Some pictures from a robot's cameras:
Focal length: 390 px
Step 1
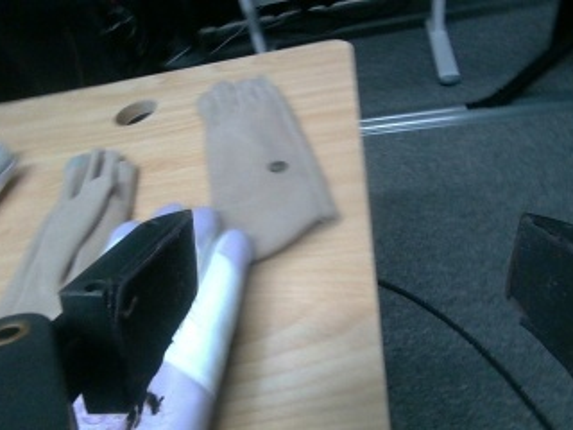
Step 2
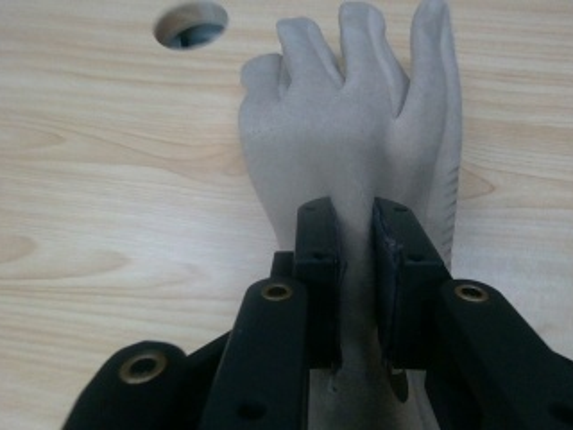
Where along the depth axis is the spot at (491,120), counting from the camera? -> 19.5 cm
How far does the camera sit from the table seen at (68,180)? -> 21.2 cm
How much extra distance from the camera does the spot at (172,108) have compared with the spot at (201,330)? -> 6.3 cm
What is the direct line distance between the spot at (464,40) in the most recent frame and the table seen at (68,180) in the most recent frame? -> 23.7 cm
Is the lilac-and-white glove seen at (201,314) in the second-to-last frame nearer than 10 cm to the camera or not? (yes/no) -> No
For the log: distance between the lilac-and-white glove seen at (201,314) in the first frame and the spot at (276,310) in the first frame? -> 4.8 cm
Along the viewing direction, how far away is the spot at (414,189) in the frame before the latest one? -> 106.0 cm
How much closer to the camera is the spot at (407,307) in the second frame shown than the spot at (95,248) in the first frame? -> 22.8 cm
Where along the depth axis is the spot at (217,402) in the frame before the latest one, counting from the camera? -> 21.2 cm
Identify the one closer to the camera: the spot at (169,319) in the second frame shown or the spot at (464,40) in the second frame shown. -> The spot at (169,319) in the second frame shown
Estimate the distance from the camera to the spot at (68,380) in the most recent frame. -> 16.2 cm
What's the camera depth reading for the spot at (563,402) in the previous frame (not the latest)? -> 64.8 cm
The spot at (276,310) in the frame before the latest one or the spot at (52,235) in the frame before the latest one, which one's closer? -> The spot at (276,310) in the frame before the latest one
